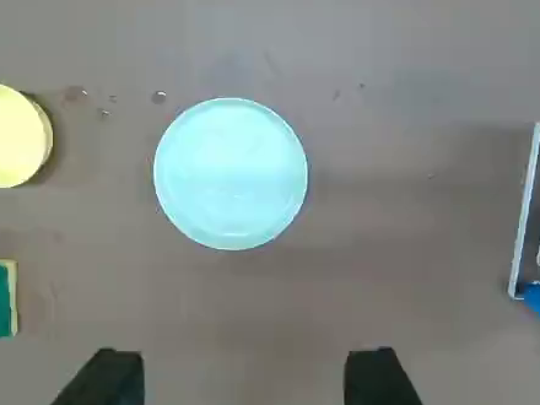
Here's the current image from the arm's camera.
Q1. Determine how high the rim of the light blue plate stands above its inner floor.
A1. 14 millimeters

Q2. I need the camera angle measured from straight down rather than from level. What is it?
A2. 12°

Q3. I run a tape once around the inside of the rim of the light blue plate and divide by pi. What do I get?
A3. 172 millimeters

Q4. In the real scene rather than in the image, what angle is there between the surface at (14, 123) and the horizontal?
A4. 2°

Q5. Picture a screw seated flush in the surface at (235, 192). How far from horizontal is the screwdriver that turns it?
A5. 88°

